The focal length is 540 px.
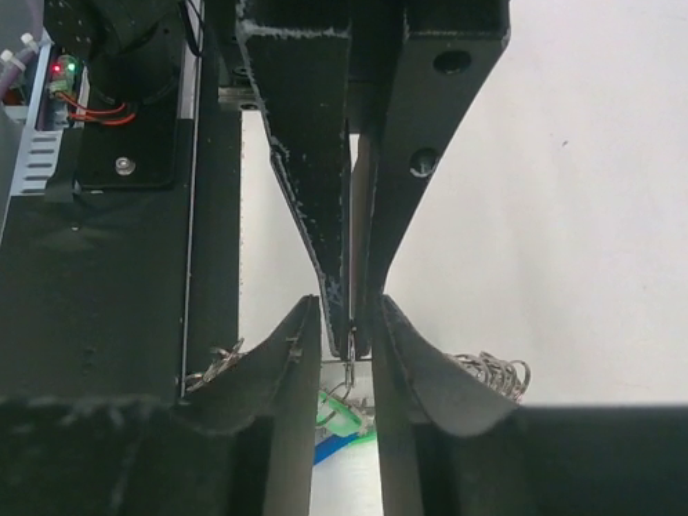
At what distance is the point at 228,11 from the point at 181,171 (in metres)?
0.312

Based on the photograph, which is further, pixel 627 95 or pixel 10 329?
pixel 627 95

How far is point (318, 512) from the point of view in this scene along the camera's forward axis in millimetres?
329

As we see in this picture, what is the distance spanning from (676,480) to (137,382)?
1.165 ft

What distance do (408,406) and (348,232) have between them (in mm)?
85

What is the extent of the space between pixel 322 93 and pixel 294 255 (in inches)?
10.99

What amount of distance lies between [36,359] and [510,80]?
42.7 cm

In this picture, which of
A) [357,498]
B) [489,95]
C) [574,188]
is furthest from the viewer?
[489,95]

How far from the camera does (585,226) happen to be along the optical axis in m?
0.419

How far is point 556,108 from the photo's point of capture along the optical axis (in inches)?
18.17

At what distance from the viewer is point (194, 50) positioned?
44.6 centimetres

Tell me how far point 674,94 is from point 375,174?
467 millimetres

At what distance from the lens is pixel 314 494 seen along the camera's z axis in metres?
0.333

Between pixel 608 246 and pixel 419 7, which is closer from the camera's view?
pixel 419 7

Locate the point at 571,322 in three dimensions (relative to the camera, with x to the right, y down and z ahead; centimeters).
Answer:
(16.5, 4.6, 38.8)

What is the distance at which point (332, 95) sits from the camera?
0.378 ft

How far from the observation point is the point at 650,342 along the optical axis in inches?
15.24

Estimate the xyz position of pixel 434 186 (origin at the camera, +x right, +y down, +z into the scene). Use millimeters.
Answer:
(71, -56, 423)

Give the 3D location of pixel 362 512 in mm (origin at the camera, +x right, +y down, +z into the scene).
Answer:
(11, 155, 330)

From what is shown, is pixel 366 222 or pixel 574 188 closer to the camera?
pixel 366 222

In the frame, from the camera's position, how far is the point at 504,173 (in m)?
0.432

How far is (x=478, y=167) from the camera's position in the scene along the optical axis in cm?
43.2

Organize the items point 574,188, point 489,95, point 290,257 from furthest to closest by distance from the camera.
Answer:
point 489,95 > point 574,188 > point 290,257
